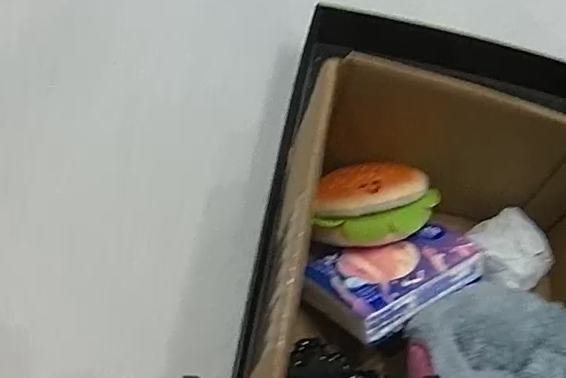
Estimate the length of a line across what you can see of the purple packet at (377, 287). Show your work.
True size ~ 7.8 cm
Opposite edges: (310, 303), (482, 264)
Size in pixels = sqrt((482 - 310)**2 + (303 - 264)**2) = 176 px
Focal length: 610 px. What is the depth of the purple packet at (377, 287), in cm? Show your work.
Distance = focal length * true size / size in pixels = 610 * 7.8 / 176 = 27.0 cm
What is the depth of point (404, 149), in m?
0.278
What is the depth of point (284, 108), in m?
0.354
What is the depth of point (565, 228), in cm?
29.9
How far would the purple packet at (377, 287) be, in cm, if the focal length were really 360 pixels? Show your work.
Distance = focal length * true size / size in pixels = 360 * 7.8 / 176 = 16.0 cm
